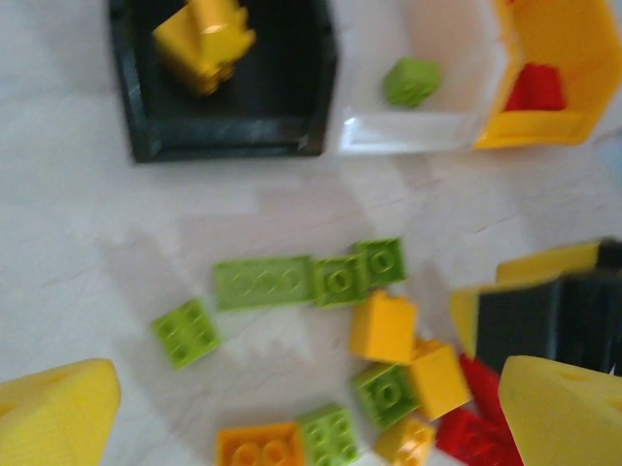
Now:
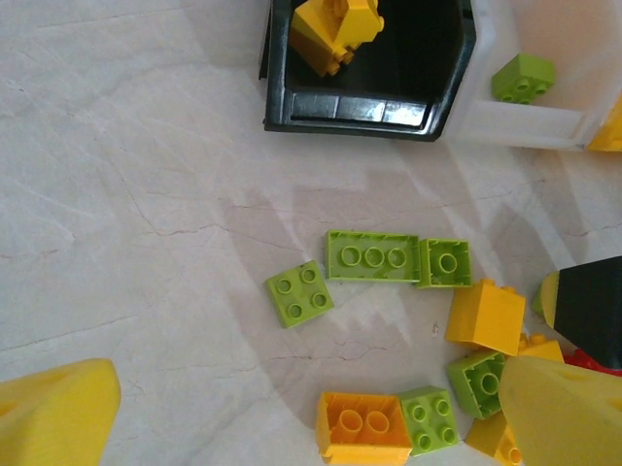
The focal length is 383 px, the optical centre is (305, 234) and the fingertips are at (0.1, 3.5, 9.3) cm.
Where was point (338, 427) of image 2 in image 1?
[233, 465]
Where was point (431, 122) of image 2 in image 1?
[308, 140]
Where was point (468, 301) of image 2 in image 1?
[365, 316]
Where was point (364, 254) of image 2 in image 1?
[256, 281]
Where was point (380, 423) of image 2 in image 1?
[277, 453]
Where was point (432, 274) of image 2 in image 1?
[327, 292]
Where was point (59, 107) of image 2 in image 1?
out of view
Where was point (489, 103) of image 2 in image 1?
[368, 114]
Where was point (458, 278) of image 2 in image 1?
[354, 293]
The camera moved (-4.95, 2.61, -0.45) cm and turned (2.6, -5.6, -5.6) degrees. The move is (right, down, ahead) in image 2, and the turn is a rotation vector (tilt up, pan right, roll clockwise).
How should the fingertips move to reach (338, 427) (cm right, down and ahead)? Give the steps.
Match in image 1: (233, 465)
Lens distortion: small
Corrected for the turn = (233, 465) rotated by (-2.6, 5.6, 5.6) degrees = (246, 479)
Disparity in x = 246 - 338 = -92 px
Pixels from centre = 246 - 305 = -59 px
Depth = (focal length * move right - pixels from centre * move ahead) / disparity = (383 * (-4.95) - (-59) * (-0.45)) / (-92) = (-1895.85 - 26.55) / (-92) = -1922.4 / (-92) = 20.9 cm
Right of the camera = (x - centre x) * depth / focal length = (338 - 305) * 20.9 / 383 = 1.8 cm
Down from the camera = (y - centre y) * depth / focal length = (427 - 234) * 20.9 / 383 = 10.5 cm
From the fingertips = (right, down, depth) - fingertips = (1.8, 10.5, 20.9) - (0.1, 3.5, 9.3) = (1.7, 7.0, 11.6) cm
Would the fingertips close on that exact spot? no
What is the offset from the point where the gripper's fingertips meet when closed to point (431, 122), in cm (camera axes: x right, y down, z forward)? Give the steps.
Match in image 1: (308, 140)
Lens distortion: small
Corrected for the turn = (308, 140) rotated by (-2.6, 5.6, 5.6) degrees = (354, 160)
Disparity in x = 354 - 431 = -77 px
Pixels from centre = 354 - 305 = 49 px
Depth = (focal length * move right - pixels from centre * move ahead) / disparity = (383 * (-4.95) - 49 * (-0.45)) / (-77) = (-1895.85 - (-22.05)) / (-77) = -1873.8 / (-77) = 24.3 cm
Right of the camera = (x - centre x) * depth / focal length = (431 - 305) * 24.3 / 383 = 8.0 cm
Down from the camera = (y - centre y) * depth / focal length = (122 - 234) * 24.3 / 383 = -7.1 cm
From the fingertips = (right, down, depth) - fingertips = (8.0, -7.1, 24.3) - (0.1, 3.5, 9.3) = (7.9, -10.6, 15.0) cm
Would the fingertips close on that exact spot? no
